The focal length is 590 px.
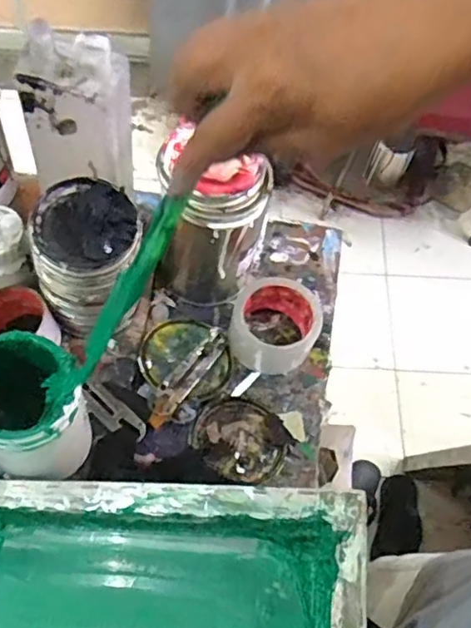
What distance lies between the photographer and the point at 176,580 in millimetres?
463

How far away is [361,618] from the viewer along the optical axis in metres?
0.395

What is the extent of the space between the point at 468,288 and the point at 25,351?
5.264 ft

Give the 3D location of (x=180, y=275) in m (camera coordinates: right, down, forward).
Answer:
(-0.066, -0.041, 0.708)

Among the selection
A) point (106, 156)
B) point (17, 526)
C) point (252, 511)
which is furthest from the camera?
point (106, 156)

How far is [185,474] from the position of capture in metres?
0.582

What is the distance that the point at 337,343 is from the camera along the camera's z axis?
5.647 feet

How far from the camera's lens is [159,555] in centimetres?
47.7

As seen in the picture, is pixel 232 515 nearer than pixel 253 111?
No

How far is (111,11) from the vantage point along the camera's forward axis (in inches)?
81.53

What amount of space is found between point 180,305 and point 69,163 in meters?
0.195

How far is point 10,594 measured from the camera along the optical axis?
1.544 feet

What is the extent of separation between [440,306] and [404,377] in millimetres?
256

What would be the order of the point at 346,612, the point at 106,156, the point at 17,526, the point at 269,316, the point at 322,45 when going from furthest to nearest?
the point at 269,316 → the point at 106,156 → the point at 17,526 → the point at 346,612 → the point at 322,45

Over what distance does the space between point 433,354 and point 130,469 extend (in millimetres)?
1334

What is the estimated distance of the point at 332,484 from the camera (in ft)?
2.547

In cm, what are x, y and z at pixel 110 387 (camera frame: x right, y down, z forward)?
(-13.4, 7.9, 61.1)

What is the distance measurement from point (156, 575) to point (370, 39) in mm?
401

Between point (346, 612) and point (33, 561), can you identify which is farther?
point (33, 561)

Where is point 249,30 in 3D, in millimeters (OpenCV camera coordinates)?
(4, -132, 314)

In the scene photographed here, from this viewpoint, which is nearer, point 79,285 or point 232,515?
point 232,515

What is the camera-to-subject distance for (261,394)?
0.659m

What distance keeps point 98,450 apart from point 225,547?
0.579 ft
